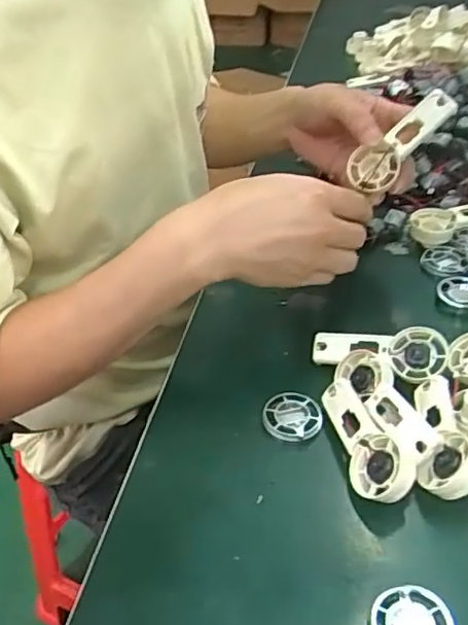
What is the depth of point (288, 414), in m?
0.43
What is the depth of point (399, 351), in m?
0.45
